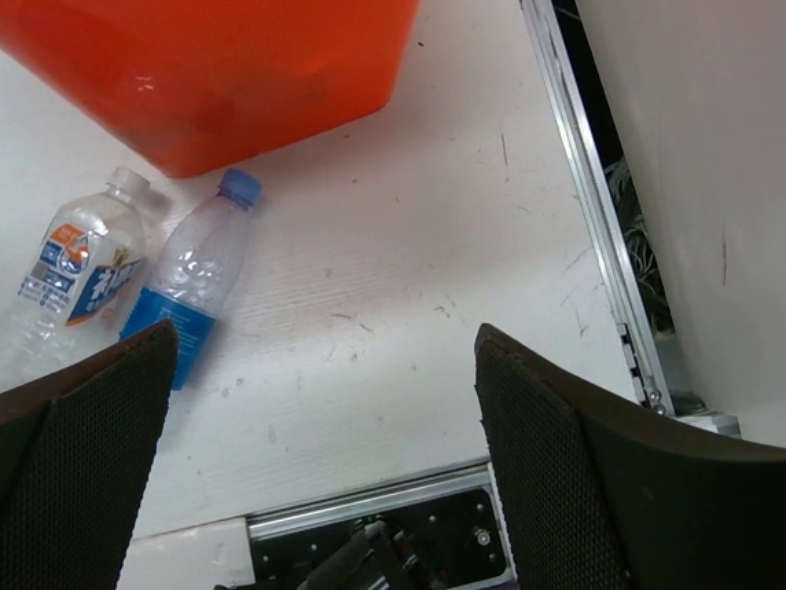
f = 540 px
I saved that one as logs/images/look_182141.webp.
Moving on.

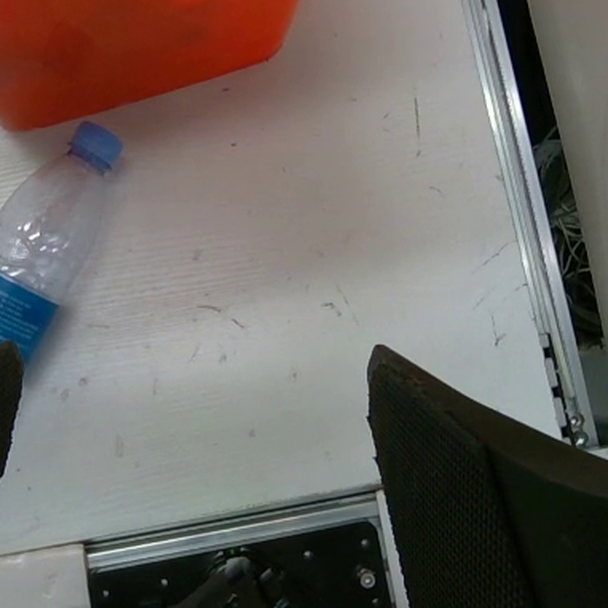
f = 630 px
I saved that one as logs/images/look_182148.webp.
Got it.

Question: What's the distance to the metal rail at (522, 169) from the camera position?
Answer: I'd estimate 482 mm.

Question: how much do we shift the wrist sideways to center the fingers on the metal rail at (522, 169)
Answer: Looks like 240 mm right.

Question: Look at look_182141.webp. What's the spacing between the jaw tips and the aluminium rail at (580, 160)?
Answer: About 434 mm.

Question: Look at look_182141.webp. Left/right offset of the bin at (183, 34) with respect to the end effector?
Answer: Roughly 79 mm left for the bin at (183, 34).

